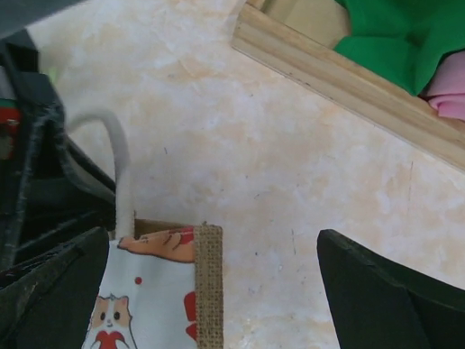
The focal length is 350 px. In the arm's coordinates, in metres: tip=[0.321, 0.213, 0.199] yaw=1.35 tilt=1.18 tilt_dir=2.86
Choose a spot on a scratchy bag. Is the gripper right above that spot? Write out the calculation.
Scratchy bag: at (152, 345)
Going straight down, the gripper lands at: (207, 241)
Error right in the picture ≈ -0.023 m
Error up in the picture ≈ -0.047 m
Picture right, in the arm's axes = (cos(yaw), sin(yaw)) = (cos(1.35), sin(1.35)) = (0.219, 0.976)
Picture up, in the arm's axes = (-sin(yaw), cos(yaw)) = (-0.976, 0.219)
Move = error right × picture right + error up × picture up = -0.023 × (0.219, 0.976) + (-0.047) × (-0.976, 0.219) = (0.041, -0.033) m
Target = tip + move = (0.321, 0.213) + (0.041, -0.033) = (0.362, 0.180) m
Distance to move = √(0.041² + (-0.033)²) = 0.053 m
Lined up (within 0.02 m)? 0.053 ≥ 0.02, so no
